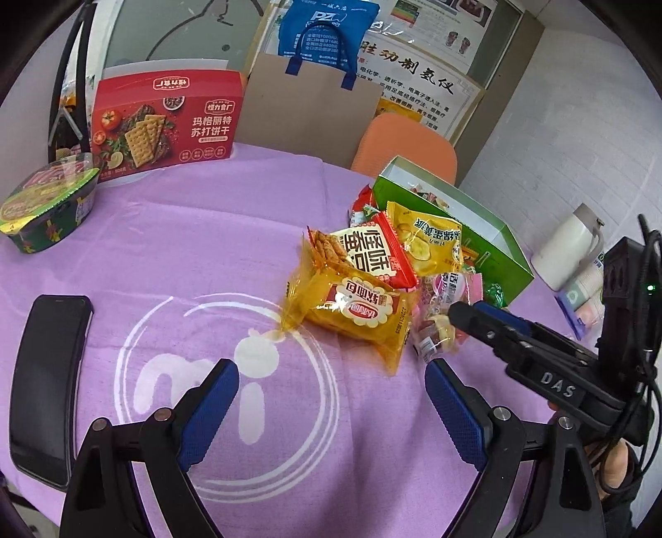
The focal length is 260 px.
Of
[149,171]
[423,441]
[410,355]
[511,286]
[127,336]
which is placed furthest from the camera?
[511,286]

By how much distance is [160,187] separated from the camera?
0.249 meters

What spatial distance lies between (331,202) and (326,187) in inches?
1.77

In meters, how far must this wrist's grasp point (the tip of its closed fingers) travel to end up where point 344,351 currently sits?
0.064

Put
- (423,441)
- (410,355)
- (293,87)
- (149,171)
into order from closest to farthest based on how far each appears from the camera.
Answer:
1. (423,441)
2. (410,355)
3. (149,171)
4. (293,87)

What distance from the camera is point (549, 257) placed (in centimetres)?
50.8

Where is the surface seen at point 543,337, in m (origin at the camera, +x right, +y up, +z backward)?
(0.169, -0.037, -0.151)

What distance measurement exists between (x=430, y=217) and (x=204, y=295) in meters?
0.234

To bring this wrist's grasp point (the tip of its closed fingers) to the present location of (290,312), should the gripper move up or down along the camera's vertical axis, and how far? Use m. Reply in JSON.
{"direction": "up", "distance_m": 0.020}

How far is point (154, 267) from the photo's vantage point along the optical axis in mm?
178

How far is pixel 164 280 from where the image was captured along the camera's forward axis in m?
0.175

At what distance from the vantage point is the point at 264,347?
0.564ft

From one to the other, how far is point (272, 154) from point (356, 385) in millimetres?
416

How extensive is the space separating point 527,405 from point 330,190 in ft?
1.331

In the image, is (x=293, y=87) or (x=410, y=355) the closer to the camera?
(x=410, y=355)

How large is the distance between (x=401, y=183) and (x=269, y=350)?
447 mm

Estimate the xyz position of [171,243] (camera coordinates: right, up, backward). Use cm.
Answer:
(-15.1, 4.4, -20.1)

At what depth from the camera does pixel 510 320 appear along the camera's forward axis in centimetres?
17.2

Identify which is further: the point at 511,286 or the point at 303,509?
the point at 511,286

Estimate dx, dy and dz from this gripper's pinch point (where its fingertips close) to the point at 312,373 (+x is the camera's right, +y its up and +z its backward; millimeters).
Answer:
(-14, -23, -40)

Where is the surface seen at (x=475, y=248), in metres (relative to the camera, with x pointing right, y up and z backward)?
(0.197, 0.058, -0.310)

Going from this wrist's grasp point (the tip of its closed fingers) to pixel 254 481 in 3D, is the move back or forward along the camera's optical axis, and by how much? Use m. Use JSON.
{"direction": "back", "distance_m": 0.021}

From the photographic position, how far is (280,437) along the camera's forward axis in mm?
134

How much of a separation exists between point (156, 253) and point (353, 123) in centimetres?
75.8

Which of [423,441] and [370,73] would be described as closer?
[423,441]

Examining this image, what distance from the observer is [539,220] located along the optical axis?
25.22 inches

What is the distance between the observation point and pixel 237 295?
193 mm
